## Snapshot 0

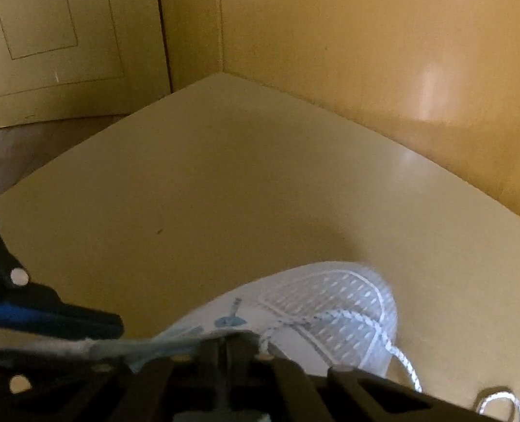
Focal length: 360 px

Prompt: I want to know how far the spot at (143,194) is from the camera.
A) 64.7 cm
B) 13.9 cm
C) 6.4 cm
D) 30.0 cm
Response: D

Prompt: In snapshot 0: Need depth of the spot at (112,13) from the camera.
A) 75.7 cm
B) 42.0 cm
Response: A

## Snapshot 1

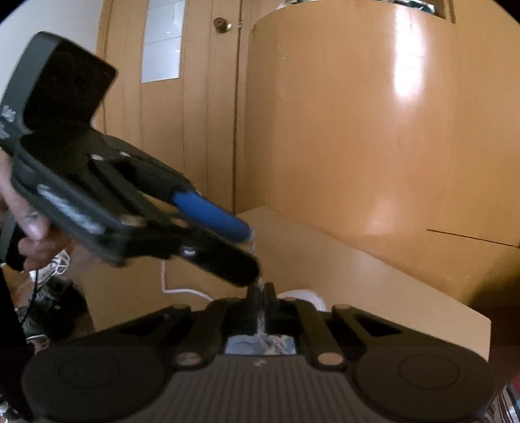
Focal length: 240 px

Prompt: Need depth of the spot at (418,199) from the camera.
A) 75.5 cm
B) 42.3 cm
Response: B

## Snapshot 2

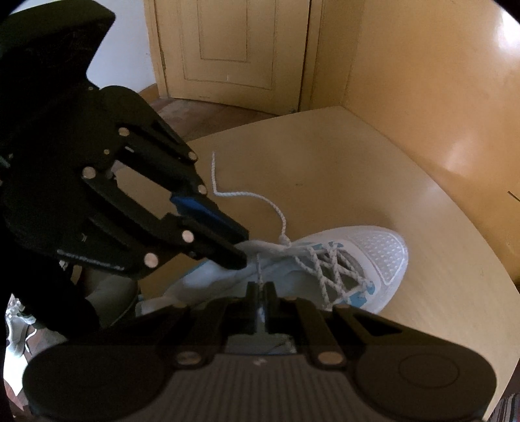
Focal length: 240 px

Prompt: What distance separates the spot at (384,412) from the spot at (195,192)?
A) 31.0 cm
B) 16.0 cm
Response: B

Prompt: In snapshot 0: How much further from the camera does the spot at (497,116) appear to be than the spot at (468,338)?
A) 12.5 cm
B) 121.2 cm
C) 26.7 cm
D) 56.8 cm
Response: A

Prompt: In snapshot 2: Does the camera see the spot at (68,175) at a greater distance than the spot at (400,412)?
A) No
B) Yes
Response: B

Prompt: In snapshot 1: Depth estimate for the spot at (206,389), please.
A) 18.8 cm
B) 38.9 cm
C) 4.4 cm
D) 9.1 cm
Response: C

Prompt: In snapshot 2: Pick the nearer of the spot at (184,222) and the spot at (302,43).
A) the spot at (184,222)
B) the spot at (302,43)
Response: A

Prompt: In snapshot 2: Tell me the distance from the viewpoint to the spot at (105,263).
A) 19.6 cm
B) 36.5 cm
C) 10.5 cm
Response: C

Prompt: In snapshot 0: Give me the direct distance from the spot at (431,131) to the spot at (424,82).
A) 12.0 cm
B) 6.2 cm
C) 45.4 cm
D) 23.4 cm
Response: B

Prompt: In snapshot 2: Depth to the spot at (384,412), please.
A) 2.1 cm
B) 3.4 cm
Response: B

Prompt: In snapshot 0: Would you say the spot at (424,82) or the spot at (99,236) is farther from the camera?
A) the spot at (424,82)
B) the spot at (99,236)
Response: A

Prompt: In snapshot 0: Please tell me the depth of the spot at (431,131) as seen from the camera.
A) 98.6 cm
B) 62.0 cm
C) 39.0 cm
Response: C

